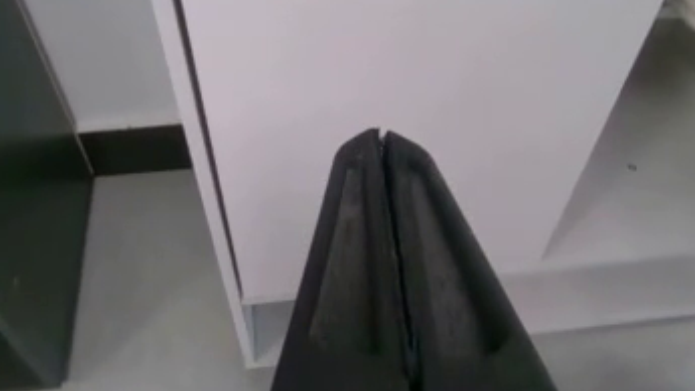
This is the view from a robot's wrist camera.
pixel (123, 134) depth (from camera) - 833 millimeters
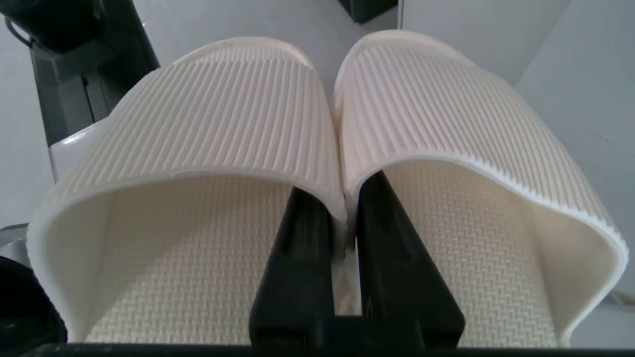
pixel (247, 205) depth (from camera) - 132 millimeters
